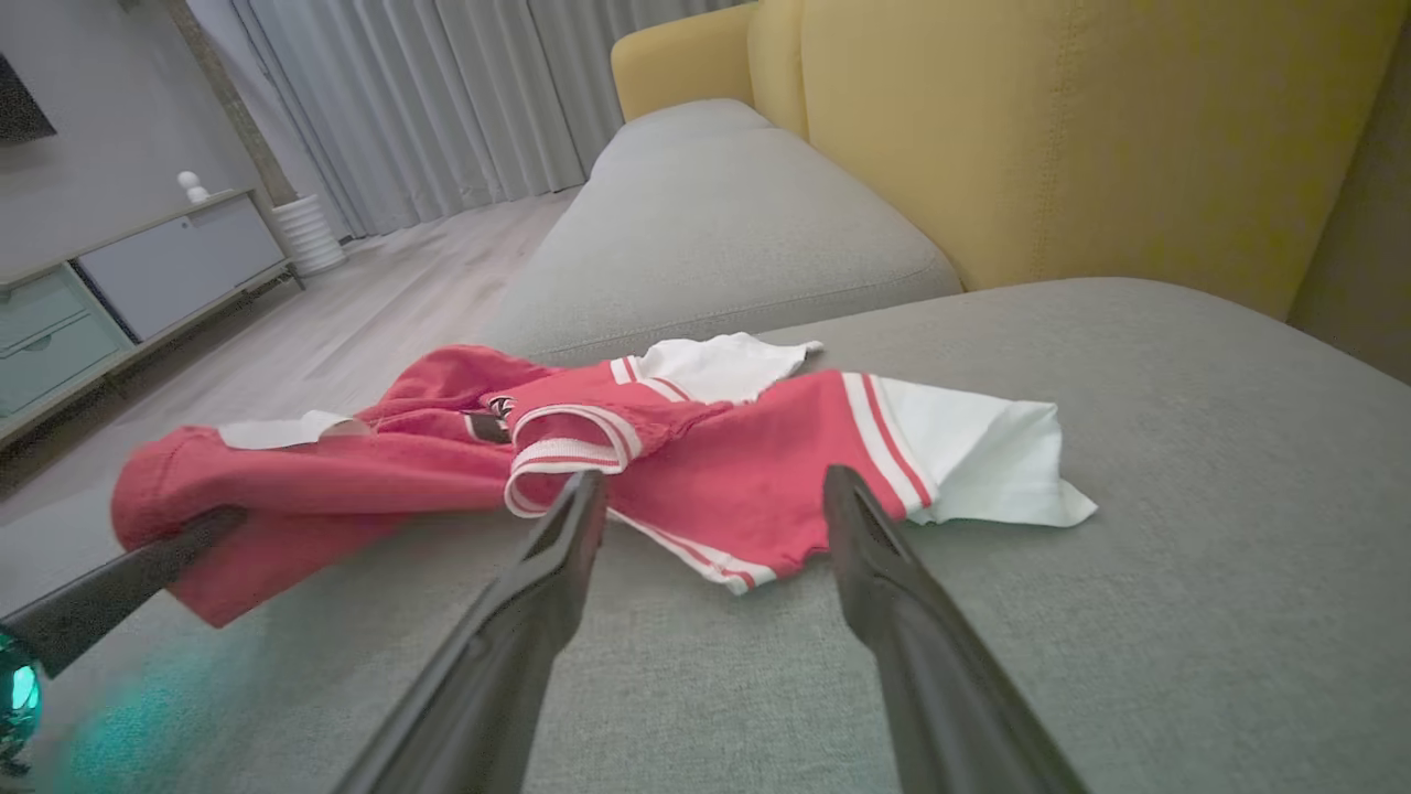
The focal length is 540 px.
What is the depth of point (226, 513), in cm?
22.1
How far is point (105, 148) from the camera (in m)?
2.071
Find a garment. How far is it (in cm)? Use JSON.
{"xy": [715, 451], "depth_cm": 24.9}
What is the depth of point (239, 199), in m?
2.345
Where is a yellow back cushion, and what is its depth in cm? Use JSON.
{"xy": [1048, 132], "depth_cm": 45.2}
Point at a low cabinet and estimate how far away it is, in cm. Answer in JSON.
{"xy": [131, 276], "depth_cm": 183.1}
